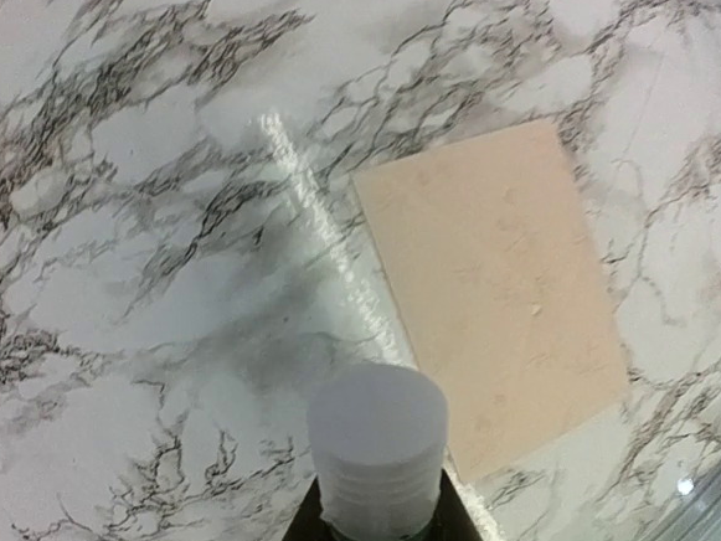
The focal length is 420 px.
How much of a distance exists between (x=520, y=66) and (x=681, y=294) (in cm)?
16.9

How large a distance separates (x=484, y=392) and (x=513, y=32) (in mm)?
193

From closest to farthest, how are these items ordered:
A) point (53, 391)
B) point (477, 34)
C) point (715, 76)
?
1. point (53, 391)
2. point (477, 34)
3. point (715, 76)

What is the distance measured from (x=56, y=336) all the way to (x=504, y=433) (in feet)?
0.75

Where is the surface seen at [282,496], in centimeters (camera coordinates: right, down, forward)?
(-3.9, 10.9, 18.0)

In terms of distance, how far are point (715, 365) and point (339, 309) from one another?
0.845 ft

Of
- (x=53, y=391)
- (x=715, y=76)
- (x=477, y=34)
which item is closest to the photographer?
(x=53, y=391)

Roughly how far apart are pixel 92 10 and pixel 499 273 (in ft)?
0.86

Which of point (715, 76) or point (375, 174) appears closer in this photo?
point (375, 174)

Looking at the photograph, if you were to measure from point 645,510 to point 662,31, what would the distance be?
335mm

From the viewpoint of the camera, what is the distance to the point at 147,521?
0.566ft

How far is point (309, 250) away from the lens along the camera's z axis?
0.18 meters

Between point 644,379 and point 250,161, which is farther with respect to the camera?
point 644,379

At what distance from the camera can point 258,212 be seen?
18.2 centimetres

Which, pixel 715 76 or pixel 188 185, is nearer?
pixel 188 185

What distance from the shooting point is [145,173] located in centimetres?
17.6

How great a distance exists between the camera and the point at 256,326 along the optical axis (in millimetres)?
181

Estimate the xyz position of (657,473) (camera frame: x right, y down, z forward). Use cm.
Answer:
(19.3, 13.4, 20.4)

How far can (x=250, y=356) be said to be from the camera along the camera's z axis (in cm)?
18.0

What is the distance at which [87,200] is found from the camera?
0.567 ft

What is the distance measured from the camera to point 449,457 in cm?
18.8

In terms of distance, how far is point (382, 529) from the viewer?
0.05m

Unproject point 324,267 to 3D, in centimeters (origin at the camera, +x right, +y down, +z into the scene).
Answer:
(-1.6, -0.1, 18.4)
